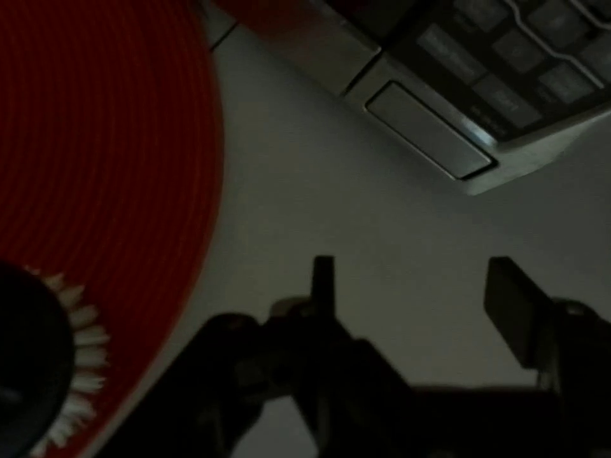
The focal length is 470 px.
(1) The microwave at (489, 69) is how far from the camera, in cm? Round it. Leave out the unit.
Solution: 17
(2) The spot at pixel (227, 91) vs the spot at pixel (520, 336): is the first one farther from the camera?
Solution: Yep
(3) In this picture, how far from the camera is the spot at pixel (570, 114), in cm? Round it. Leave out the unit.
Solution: 17
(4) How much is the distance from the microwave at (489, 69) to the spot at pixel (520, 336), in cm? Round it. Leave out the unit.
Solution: 10
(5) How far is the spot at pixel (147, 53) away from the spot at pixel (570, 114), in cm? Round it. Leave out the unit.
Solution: 19
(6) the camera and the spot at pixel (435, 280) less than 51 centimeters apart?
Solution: Yep
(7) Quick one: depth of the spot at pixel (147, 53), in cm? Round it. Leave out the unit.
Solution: 22
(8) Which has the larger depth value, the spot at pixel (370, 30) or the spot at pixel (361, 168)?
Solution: spot at pixel (361, 168)
